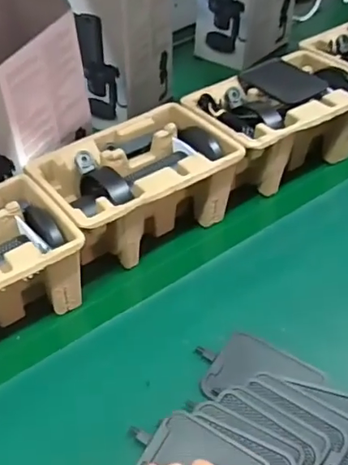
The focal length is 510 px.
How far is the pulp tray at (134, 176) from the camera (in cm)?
64.0
